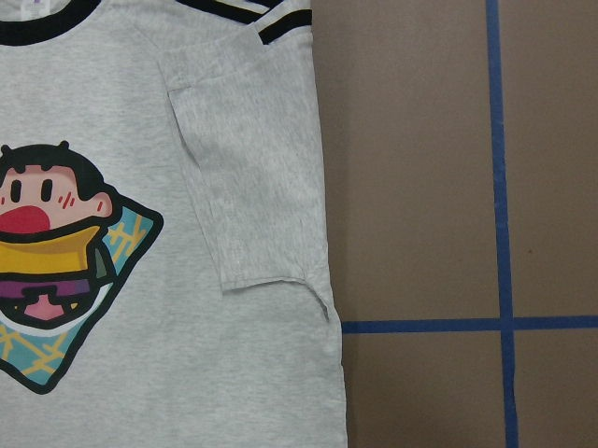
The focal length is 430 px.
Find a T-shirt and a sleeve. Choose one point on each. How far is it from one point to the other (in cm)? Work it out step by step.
T-shirt: pixel (169, 317), depth ≈ 35.9 cm
Sleeve: pixel (241, 89), depth ≈ 35.9 cm
Gap in the image plane ≈ 19.9 cm
Depth gap = 35.9 − 35.9 = 0.0 cm
Distance = √(gap in the image plane² + depth gap²) = √(19.9² + 0.0²) = 19.9 cm
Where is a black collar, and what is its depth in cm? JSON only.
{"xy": [15, 33], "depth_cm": 37.8}
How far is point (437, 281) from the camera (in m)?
0.347
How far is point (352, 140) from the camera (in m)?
0.356
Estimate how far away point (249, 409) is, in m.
0.352
